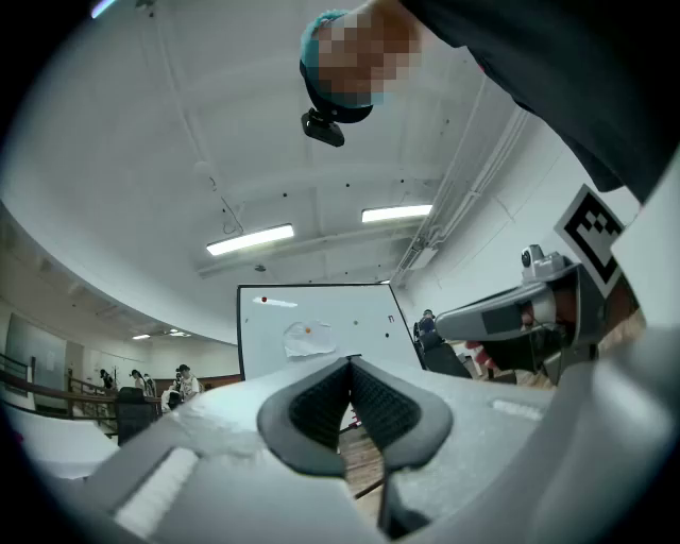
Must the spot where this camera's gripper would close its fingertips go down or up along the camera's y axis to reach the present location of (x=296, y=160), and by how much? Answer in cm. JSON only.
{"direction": "up", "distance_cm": 172.5}

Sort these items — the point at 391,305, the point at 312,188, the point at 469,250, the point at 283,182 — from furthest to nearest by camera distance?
the point at 469,250, the point at 312,188, the point at 283,182, the point at 391,305

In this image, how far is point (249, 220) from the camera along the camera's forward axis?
2.510 metres

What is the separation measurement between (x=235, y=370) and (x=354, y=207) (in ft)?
16.820

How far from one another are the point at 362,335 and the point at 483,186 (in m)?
3.065

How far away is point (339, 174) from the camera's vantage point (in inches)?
92.02

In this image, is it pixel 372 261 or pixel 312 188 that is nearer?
pixel 312 188

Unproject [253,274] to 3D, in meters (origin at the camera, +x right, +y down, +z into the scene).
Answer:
(-2.215, -0.020, 3.556)

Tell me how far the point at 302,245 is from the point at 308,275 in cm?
121.0

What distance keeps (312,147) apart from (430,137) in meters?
2.013

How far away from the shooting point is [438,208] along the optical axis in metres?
2.828

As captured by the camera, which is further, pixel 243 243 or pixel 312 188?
pixel 312 188

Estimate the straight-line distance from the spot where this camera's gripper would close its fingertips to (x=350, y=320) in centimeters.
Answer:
99.4

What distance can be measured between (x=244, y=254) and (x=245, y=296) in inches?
104.43

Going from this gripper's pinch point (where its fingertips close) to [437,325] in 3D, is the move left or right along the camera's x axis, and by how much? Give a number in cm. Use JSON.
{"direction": "right", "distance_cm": 8.2}

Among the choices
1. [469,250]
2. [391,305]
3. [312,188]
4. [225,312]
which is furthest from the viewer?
[225,312]

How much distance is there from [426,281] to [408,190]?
3006 mm

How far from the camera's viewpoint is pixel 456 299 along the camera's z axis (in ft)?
12.284

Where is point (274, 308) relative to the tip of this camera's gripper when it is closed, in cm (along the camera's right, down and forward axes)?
(-41.9, 14.0, 76.9)

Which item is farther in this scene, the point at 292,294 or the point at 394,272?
the point at 394,272

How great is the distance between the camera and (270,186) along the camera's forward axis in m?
2.167

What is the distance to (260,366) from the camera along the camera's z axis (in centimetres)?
68.1

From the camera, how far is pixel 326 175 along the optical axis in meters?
2.297

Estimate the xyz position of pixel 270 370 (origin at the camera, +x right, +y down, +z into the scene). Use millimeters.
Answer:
(-374, 474, 690)

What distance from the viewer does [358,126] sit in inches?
70.61

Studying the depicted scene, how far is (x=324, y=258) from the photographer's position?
3866 mm

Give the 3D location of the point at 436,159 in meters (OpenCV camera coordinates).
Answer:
(1.719, -2.195, 2.406)
